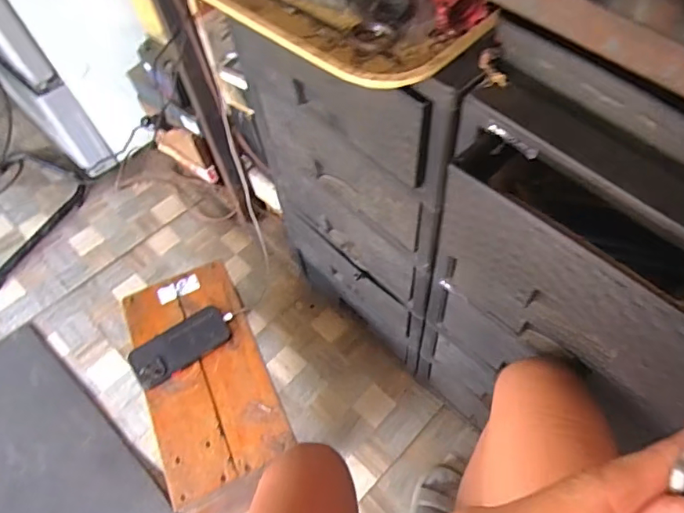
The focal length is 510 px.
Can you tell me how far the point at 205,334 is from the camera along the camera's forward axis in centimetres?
93.2

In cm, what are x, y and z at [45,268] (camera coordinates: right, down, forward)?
(-73.2, 2.8, 132.7)

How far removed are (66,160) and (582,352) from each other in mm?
1420

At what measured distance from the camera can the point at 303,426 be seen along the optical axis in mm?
1075

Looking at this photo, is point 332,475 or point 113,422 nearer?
point 332,475

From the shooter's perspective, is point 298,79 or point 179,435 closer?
point 298,79

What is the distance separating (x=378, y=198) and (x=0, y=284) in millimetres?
1076

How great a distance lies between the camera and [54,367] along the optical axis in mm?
1159

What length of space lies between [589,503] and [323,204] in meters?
0.715

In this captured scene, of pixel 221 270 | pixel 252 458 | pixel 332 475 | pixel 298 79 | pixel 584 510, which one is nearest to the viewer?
pixel 584 510

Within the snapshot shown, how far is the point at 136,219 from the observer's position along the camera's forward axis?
4.509ft

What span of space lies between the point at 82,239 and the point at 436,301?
1.021 meters

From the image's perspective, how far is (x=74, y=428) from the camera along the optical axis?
43.55 inches

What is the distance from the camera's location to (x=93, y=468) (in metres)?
1.066

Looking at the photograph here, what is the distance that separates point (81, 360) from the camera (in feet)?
3.831

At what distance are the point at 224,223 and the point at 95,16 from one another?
556 millimetres

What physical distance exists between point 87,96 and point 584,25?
1.283 meters

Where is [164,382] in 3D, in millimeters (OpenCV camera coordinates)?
(-297, 212, 887)

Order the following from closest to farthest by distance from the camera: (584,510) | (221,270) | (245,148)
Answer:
1. (584,510)
2. (221,270)
3. (245,148)

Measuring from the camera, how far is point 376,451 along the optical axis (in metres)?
1.023

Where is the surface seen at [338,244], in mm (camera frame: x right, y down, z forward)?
(-4, -21, 908)

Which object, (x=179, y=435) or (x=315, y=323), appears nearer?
(x=179, y=435)

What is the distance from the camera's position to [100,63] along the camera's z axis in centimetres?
127.4
